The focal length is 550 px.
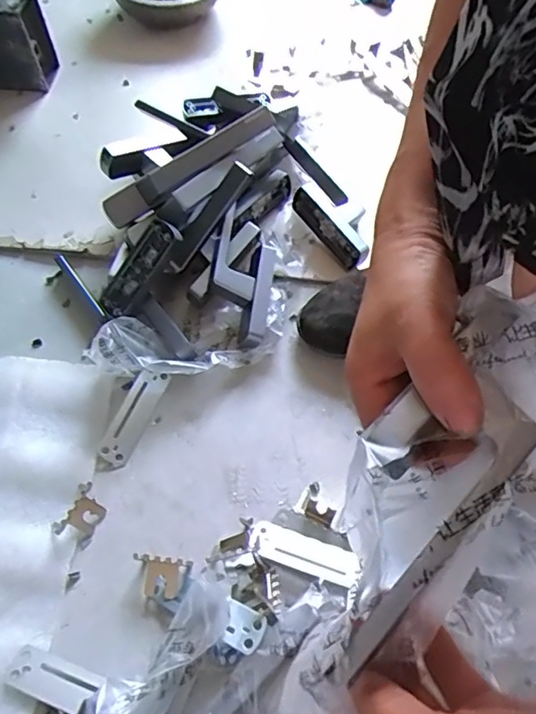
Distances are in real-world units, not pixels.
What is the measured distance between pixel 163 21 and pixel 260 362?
21.03 inches

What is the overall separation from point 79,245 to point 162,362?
0.19 m

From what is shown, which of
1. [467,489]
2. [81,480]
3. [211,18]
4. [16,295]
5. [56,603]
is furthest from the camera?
[211,18]

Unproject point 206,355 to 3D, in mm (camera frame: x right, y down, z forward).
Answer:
(-56, -1, 503)

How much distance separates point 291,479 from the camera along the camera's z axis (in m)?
0.47

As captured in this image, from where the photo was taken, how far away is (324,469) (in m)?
0.47

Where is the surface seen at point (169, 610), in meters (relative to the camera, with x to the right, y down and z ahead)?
(-0.073, 0.187, 0.407)

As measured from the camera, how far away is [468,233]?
0.27 metres

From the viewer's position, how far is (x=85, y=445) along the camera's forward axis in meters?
0.47

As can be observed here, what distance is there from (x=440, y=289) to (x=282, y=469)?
0.841 feet

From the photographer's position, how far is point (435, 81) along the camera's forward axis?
228 millimetres

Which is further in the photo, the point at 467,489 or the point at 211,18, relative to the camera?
the point at 211,18

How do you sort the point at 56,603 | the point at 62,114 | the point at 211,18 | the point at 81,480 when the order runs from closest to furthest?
the point at 56,603
the point at 81,480
the point at 62,114
the point at 211,18

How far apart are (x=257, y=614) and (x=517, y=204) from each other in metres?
0.33

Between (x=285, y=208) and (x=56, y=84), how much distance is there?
369 millimetres

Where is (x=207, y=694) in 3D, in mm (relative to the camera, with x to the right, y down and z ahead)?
(-42, 235, 384)

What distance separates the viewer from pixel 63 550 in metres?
0.43

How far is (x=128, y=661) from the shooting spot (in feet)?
1.30

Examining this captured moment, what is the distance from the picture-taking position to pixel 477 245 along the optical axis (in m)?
0.27

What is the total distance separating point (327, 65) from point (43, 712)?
765 mm

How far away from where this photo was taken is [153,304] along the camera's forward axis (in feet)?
1.71

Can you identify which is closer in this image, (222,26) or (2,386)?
(2,386)

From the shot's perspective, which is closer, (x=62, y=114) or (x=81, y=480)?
(x=81, y=480)
